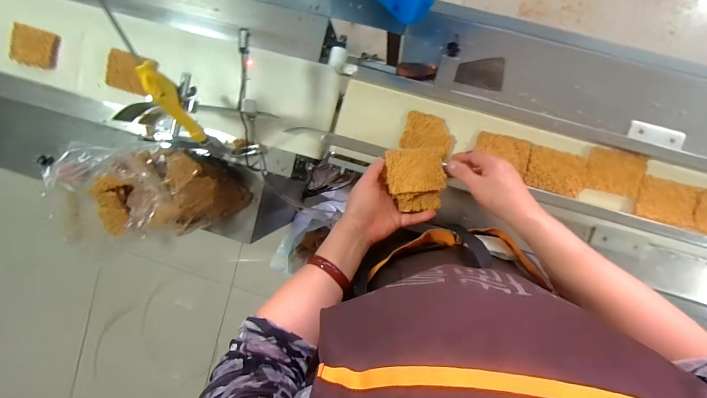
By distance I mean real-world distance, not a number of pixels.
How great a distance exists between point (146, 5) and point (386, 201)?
0.586 meters

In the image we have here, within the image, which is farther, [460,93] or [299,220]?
[299,220]

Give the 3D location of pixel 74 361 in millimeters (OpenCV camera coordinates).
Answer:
(-1074, 625, 1288)

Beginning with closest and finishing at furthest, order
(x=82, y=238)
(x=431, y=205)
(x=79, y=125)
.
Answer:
1. (x=431, y=205)
2. (x=79, y=125)
3. (x=82, y=238)

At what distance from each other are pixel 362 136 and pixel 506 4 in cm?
102.9

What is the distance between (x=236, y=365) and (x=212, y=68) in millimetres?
511

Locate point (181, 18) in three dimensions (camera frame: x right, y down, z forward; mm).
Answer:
(-316, -332, 616)

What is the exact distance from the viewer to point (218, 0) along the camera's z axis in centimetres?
60.2

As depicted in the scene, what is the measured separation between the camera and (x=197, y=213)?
645 millimetres

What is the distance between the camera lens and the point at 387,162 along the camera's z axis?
513 mm

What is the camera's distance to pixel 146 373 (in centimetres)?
140.6

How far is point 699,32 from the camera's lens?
1.158m

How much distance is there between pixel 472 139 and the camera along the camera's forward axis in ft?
1.885

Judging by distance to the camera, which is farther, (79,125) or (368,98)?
(79,125)

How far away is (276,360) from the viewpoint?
355mm

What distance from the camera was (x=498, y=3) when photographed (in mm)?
1238

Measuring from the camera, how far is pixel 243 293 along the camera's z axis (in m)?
1.377

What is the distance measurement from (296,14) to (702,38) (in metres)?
1.458

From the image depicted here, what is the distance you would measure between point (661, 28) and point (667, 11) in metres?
0.052

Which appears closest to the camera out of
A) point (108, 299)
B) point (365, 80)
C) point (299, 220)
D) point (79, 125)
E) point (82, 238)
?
point (365, 80)

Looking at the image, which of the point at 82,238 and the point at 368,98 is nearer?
the point at 368,98

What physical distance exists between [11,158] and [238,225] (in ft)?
2.003

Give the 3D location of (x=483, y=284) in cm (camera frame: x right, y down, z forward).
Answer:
(11.1, 7.2, 28.5)
